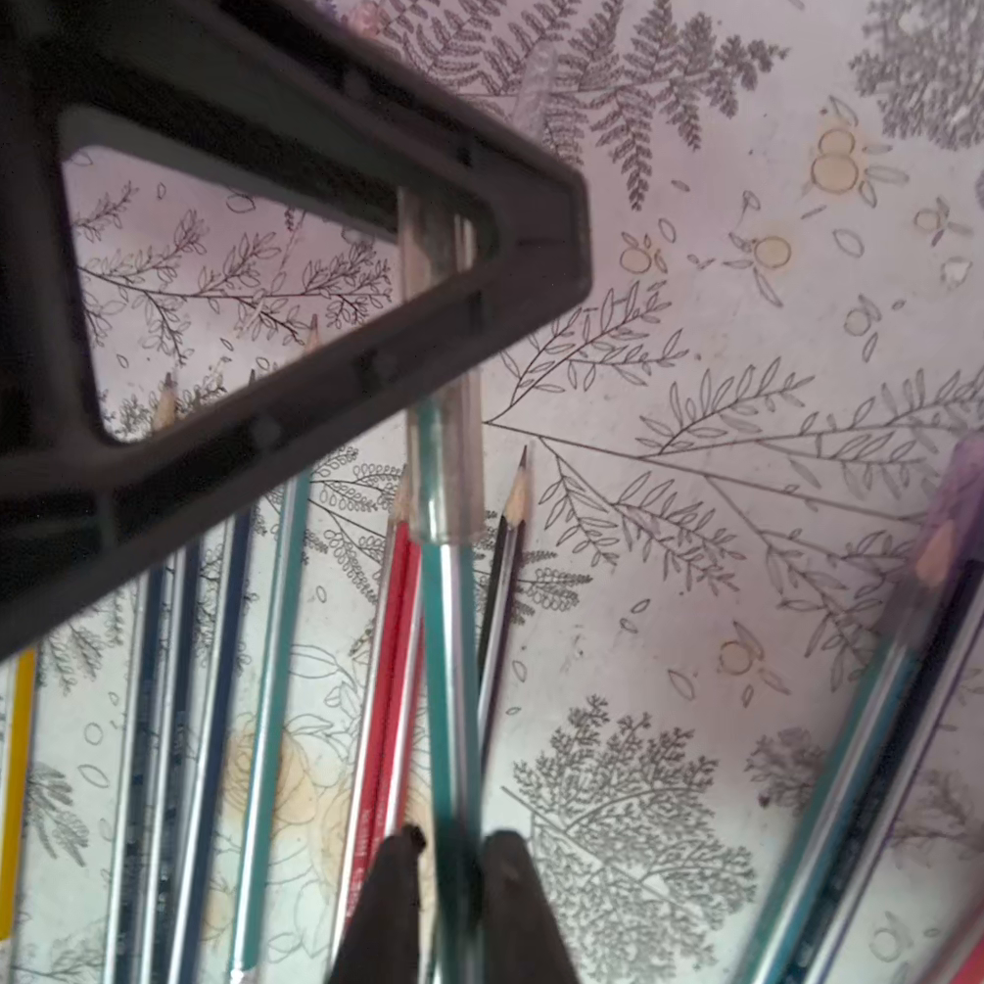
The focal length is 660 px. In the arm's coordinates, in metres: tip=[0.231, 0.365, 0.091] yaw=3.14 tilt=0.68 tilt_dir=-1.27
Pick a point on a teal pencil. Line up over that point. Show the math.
Teal pencil: at (446, 659)
Going straight down, the gripper lands at: (448, 882)
Error right in the picture ≈ 0.002 m
Error up in the picture ≈ 0.029 m
Picture right, in the arm's axes = (cos(yaw), sin(yaw)) = (cos(3.14), sin(3.14)) = (-1.000, 0.002)
Picture up, in the arm's axes = (-sin(yaw), cos(yaw)) = (-0.002, -1.000)
Move = error right · picture right + error up · picture up = 0.002 · (-1.000, 0.002) + 0.029 · (-0.002, -1.000) = (-0.002, -0.029) m
Goal = tip + move = (0.231, 0.365) + (-0.002, -0.029) = (0.229, 0.336) m
Length of the move = √((-0.002)² + (-0.029)²) = 0.029 m
Lined up before moving (within 0.02 m)? 0.029 ≥ 0.02, so no
